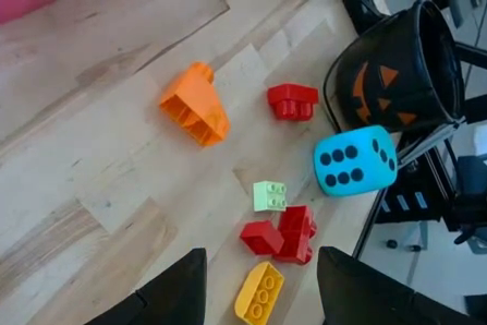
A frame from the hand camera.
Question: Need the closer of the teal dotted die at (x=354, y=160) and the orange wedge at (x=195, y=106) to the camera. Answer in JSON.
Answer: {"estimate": "orange wedge"}

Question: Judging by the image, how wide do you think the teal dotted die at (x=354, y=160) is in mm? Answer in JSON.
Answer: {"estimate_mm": 108}

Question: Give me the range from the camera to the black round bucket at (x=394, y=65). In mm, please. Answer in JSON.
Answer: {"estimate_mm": 453}

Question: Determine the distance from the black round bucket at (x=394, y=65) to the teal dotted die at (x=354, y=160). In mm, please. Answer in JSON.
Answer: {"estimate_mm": 140}

